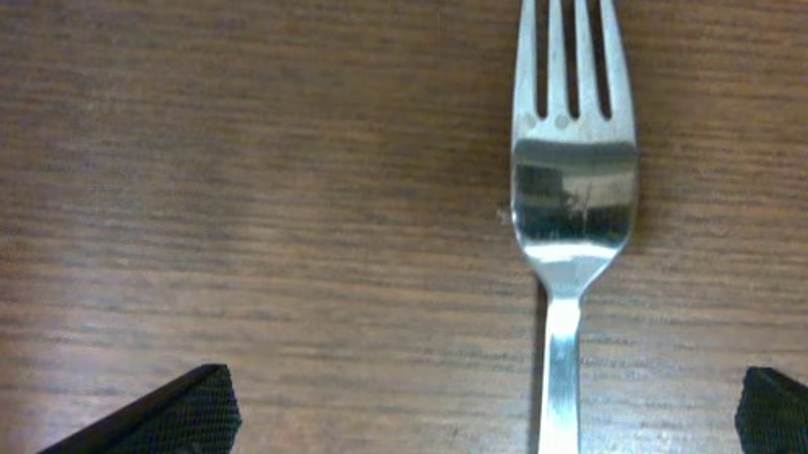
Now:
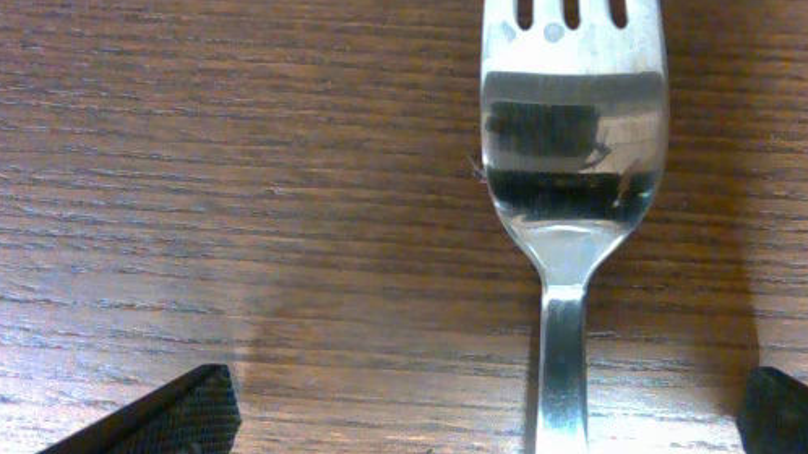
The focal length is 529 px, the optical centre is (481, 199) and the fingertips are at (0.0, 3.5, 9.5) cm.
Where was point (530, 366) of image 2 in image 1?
[536, 363]
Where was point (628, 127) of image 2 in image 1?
[612, 187]
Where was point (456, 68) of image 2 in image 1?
[485, 139]
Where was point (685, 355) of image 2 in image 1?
[651, 354]
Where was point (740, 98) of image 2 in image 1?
[689, 164]
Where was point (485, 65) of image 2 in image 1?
[514, 142]
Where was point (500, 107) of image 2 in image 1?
[524, 172]
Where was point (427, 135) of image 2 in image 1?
[463, 187]
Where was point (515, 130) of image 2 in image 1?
[535, 188]
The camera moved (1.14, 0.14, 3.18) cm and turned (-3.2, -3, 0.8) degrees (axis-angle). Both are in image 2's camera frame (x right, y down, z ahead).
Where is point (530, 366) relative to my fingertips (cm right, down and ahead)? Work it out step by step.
Match in image 1: (536, 363)
Lens distortion: small
Without the rotation = (536, 363) rotated by (3.2, 3, -0.8) degrees = (565, 331)
Disparity in x = 565 - 530 = 35 px
Pixels from centre = 565 - 481 = 84 px
Depth = (focal length · move right - pixels from centre · move ahead) / disparity = (529 · 1.14 - 84 · 3.18) / 35 = (603.06 - 267.12) / 35 = 335.94 / 35 = 9.6 cm
Right of the camera = (x - centre x) · depth / focal length = (530 - 481) · 9.6 / 529 = 0.9 cm
Down from the camera = (y - centre y) · depth / focal length = (366 - 199) · 9.6 / 529 = 3.0 cm
From the fingertips = (right, down, depth) - fingertips = (0.9, 3.0, 9.6) - (0.0, 3.5, 9.5) = (0.9, -0.5, 0.1) cm
Is that point where the fingertips would close? yes
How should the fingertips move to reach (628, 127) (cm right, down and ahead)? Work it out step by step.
Match in image 1: (612, 187)
Lens distortion: small
Without the rotation = (612, 187) rotated by (3.2, 3, -0.8) degrees = (642, 155)
Disparity in y = 155 - 127 = 28 px
Pixels from centre = 155 - 199 = -44 px
Depth = (focal length · move down - pixels from centre · move ahead) / disparity = (529 · 0.14 - (-44) · 3.18) / 28 = (74.06 - (-139.92)) / 28 = 213.98 / 28 = 7.6 cm
Right of the camera = (x - centre x) · depth / focal length = (628 - 481) · 7.6 / 529 = 2.1 cm
Down from the camera = (y - centre y) · depth / focal length = (127 - 199) · 7.6 / 529 = -1.0 cm
From the fingertips = (right, down, depth) - fingertips = (2.1, -1.0, 7.6) - (0.0, 3.5, 9.5) = (2.1, -4.5, -1.9) cm
Is that point where the fingertips would close? no
